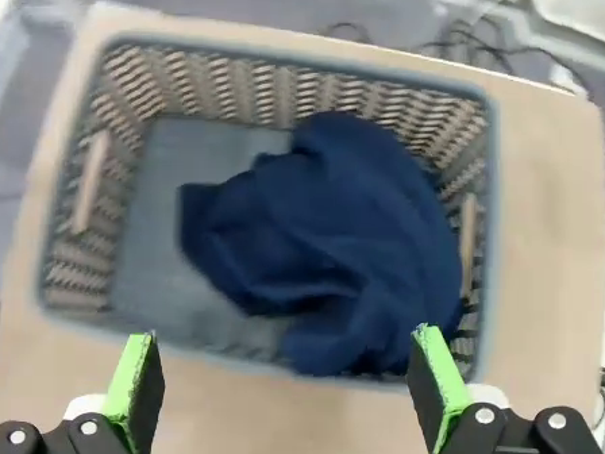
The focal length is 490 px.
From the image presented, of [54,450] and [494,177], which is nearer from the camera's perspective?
[54,450]

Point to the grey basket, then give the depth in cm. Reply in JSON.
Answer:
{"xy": [72, 218], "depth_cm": 33.2}

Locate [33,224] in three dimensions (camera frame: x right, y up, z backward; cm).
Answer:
(-25.9, 0.0, -42.5)

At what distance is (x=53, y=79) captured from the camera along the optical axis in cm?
141.9

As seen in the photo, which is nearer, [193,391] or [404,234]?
[404,234]

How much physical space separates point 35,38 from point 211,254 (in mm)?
1529

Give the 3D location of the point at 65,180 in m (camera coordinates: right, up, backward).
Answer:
(-0.165, 0.031, -0.315)

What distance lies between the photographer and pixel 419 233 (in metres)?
0.308

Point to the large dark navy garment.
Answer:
[327,235]

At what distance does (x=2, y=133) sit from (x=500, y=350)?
155.3 centimetres

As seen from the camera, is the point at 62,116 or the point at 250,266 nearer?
the point at 250,266

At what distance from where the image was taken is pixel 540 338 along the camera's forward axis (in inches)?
16.70

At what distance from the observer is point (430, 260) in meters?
0.304

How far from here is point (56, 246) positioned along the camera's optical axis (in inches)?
12.31

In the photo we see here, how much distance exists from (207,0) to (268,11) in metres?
0.213

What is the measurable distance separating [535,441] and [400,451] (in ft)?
1.129

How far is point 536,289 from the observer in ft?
1.426

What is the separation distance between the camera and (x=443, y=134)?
0.401 meters

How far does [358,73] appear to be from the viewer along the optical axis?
1.128ft
